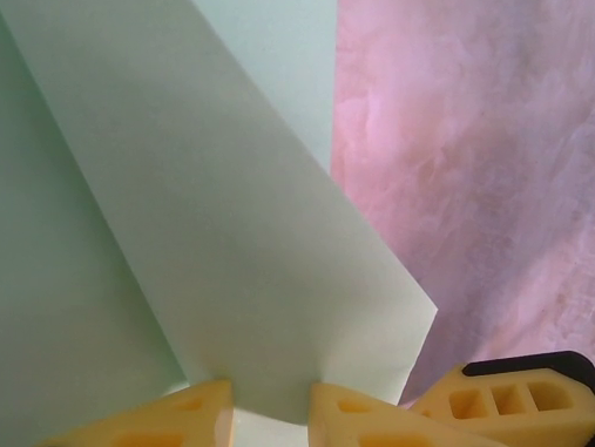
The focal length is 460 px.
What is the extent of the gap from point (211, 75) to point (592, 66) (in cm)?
22.4

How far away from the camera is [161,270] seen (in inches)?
3.18

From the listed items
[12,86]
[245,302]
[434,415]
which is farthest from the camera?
[434,415]

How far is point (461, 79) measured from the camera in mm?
150

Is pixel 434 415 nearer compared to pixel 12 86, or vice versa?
pixel 12 86

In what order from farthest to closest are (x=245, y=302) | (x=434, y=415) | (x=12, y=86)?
(x=434, y=415), (x=245, y=302), (x=12, y=86)

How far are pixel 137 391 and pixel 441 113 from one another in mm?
117

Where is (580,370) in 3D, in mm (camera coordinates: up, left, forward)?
(-41, -79, 132)

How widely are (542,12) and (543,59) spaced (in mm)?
19

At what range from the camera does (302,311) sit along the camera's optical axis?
0.302 ft

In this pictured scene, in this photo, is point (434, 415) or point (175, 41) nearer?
point (175, 41)

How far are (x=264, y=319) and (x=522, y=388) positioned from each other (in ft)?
0.273

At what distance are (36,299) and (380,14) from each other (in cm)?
10.0

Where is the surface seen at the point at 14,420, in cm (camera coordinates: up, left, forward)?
(-3.4, 4.9, 7.5)

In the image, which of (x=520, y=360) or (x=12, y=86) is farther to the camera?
(x=520, y=360)

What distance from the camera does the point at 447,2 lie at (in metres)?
0.135

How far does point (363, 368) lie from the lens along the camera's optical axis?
10.3 cm

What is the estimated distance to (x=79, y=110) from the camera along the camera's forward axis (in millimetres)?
67

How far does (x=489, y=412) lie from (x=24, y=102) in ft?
0.426

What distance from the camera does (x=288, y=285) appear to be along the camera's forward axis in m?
0.089

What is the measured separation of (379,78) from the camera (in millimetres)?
122

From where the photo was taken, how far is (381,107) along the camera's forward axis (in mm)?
125

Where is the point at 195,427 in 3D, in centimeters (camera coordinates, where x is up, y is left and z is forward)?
(-3.1, 1.6, 6.9)
